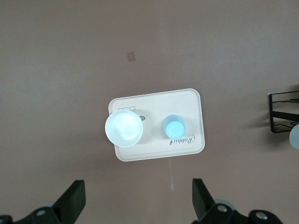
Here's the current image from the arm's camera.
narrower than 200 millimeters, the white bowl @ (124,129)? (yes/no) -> Yes
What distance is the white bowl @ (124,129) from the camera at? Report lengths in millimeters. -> 603 millimeters
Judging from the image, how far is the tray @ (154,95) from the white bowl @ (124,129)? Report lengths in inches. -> 6.0 inches
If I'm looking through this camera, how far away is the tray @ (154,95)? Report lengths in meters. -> 0.602 meters
